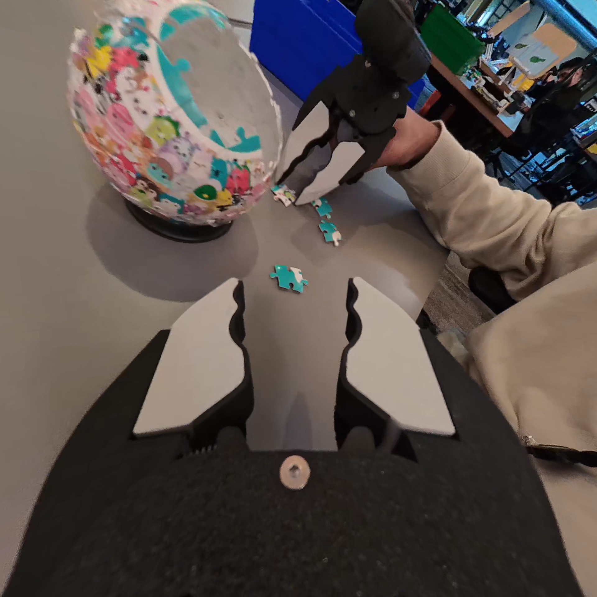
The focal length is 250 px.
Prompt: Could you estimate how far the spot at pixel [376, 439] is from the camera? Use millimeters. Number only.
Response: 67

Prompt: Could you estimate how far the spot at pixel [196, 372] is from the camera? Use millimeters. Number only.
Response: 74

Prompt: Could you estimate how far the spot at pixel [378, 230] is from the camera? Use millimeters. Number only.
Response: 360

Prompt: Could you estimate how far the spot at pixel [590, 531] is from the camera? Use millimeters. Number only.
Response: 186

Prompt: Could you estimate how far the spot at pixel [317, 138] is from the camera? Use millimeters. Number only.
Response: 272

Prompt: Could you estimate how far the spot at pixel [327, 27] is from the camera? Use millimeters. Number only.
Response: 363

